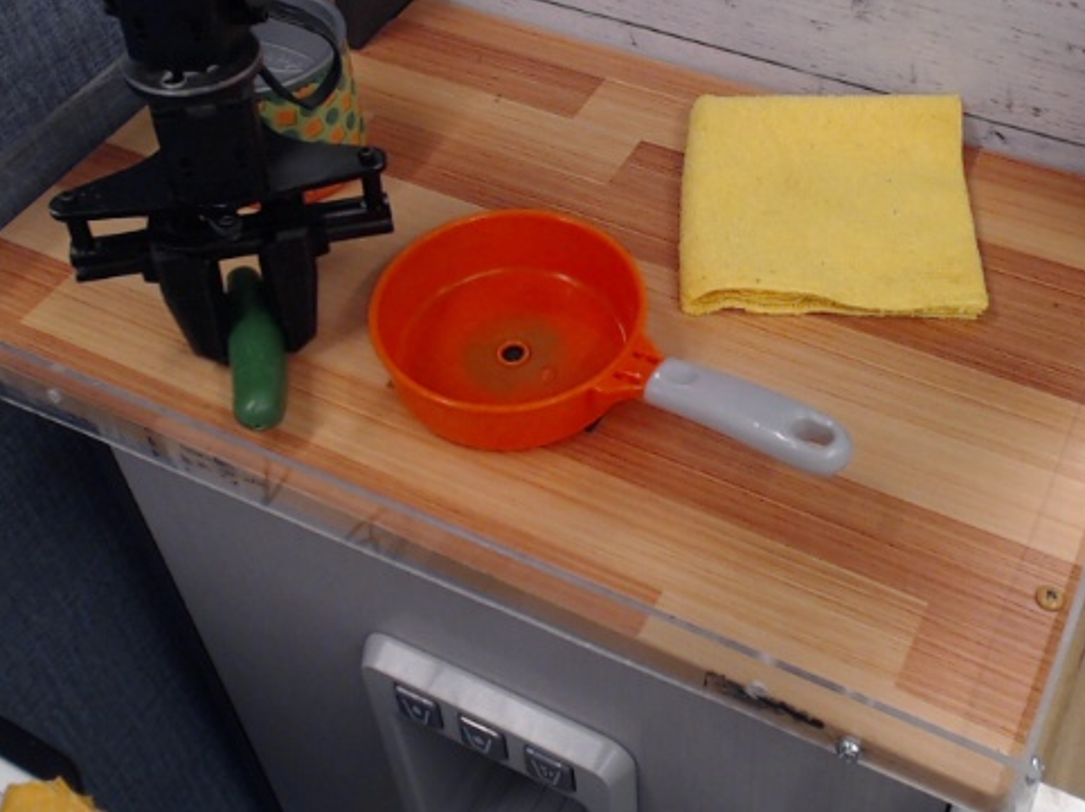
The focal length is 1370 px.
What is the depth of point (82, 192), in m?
0.428
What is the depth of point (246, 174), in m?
0.422
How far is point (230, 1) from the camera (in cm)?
39.4
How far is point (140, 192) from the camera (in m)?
0.428
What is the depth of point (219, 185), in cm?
42.2
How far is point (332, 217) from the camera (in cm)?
44.8
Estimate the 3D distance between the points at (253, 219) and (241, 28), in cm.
6.9
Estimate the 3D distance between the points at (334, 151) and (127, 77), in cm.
7.2
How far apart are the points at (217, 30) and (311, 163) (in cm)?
6.3
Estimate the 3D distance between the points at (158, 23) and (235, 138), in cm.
4.2
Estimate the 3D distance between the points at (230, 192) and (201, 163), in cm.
1.4
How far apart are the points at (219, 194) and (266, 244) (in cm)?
2.9
